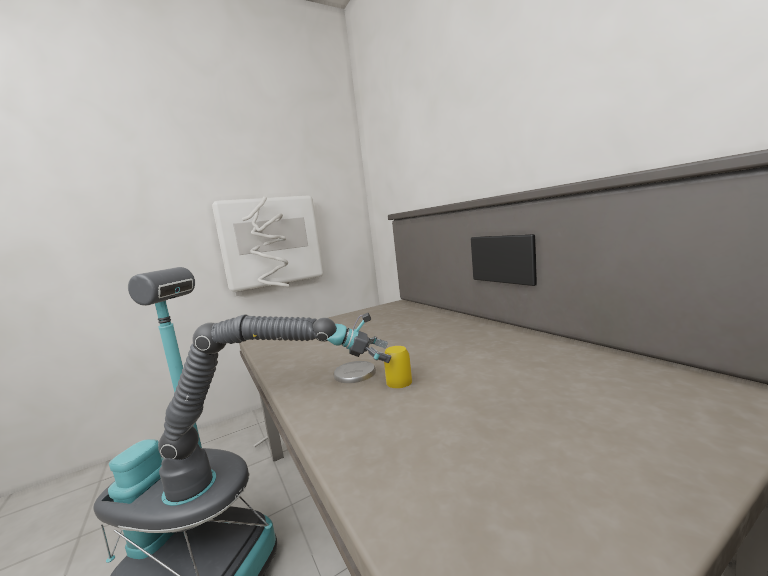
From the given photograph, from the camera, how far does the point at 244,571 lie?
120.9cm

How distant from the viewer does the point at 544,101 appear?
56.68 inches

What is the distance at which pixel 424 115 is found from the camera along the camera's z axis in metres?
2.104

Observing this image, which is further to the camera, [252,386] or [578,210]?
[252,386]

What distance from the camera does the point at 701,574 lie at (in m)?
0.483

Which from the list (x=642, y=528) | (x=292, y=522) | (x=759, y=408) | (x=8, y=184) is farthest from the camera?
(x=8, y=184)

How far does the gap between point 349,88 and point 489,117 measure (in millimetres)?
1548

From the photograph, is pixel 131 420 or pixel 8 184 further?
pixel 131 420

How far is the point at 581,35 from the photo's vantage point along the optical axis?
1.272 metres

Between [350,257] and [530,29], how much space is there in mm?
1927

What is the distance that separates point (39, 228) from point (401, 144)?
2234 millimetres

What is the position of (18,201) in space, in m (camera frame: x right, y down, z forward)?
(-2.027, -0.480, 1.874)

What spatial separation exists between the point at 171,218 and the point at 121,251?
35.4 cm

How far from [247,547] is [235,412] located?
4.703 feet

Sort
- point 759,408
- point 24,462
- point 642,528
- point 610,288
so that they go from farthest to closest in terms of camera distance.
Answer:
point 24,462
point 610,288
point 759,408
point 642,528

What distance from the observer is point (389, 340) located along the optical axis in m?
1.604

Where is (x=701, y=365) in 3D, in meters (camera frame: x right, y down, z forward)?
(0.950, 0.232, 1.010)

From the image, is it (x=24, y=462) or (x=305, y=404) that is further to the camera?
(x=24, y=462)

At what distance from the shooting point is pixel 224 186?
93.53 inches

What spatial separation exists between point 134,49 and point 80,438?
2.424 metres

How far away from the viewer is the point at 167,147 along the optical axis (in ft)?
7.182

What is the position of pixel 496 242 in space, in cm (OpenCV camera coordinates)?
(52.1, -21.1, 156.6)

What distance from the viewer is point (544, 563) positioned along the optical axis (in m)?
0.517
